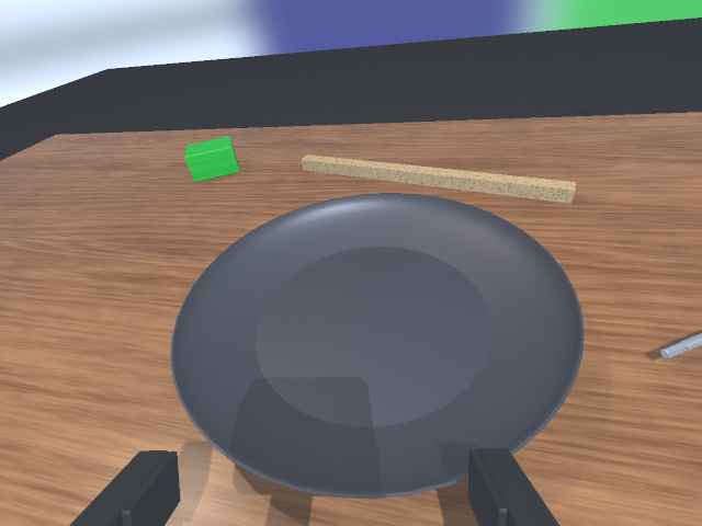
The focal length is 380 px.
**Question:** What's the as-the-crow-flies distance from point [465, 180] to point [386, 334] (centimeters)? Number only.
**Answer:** 17

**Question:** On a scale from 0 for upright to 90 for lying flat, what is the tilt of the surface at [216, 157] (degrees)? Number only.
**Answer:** 1

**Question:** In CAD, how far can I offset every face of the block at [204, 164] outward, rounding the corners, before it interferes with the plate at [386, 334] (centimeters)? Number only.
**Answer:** 15

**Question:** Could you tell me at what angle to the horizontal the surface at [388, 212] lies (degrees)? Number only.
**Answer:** 34

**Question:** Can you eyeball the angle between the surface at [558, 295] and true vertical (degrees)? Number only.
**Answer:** 45

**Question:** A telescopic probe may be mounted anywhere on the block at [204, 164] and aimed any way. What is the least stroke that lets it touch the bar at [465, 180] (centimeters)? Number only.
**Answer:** 7

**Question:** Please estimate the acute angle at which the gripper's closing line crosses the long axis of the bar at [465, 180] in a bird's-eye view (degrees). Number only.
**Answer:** 27

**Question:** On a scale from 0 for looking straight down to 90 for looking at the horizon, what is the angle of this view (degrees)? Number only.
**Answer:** 51

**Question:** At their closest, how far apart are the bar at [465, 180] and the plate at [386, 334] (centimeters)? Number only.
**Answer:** 6

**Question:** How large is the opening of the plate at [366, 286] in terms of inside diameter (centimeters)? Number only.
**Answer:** 20

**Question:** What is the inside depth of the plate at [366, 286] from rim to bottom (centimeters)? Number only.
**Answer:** 2

